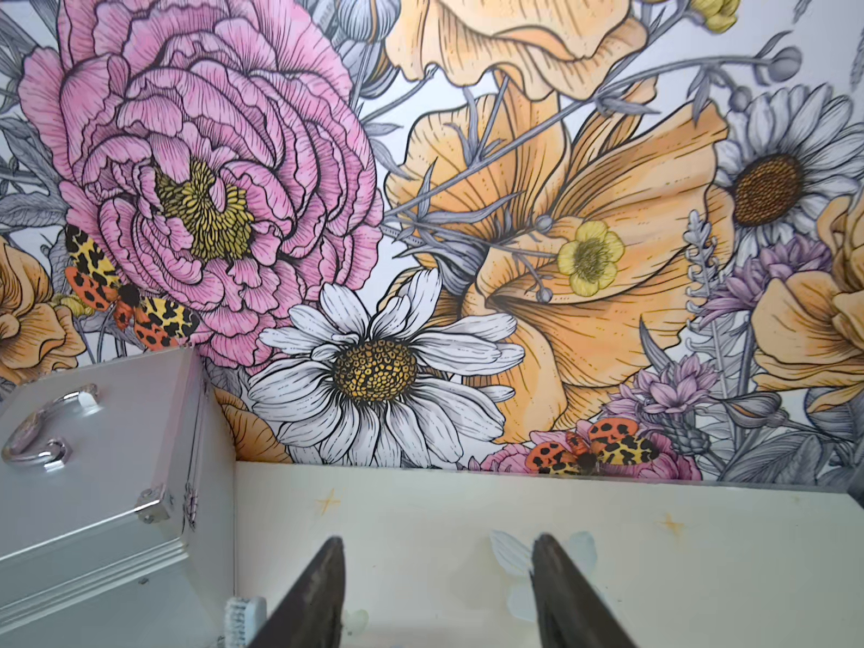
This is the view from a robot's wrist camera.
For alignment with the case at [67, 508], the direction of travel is left.
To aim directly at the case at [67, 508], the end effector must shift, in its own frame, down.
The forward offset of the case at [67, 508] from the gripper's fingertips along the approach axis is 0.102 m.
